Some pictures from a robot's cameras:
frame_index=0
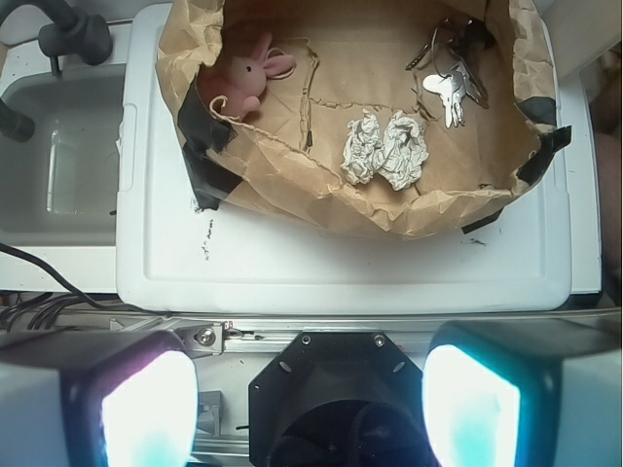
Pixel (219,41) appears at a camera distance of 18.5 cm.
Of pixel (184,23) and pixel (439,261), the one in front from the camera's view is pixel (184,23).
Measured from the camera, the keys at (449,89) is 28.1 cm away.
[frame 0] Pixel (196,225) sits 28.0 cm from the camera.
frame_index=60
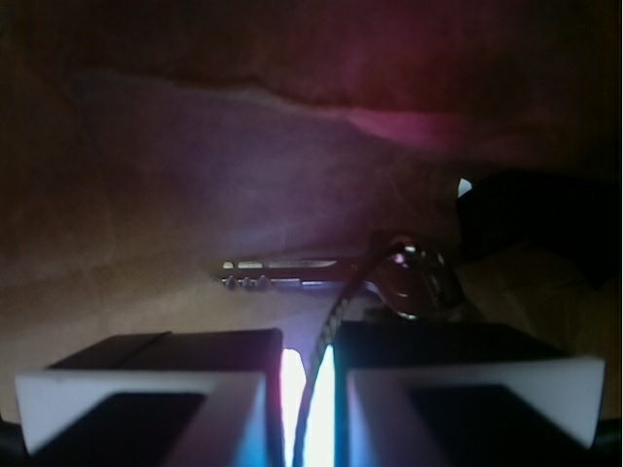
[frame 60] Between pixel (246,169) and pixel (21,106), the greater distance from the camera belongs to pixel (246,169).
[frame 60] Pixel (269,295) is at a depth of 7.6 cm.
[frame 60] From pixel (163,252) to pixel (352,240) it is 4.5 cm.
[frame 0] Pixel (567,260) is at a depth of 26.8 cm.
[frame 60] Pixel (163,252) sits 7.1 cm from the camera.
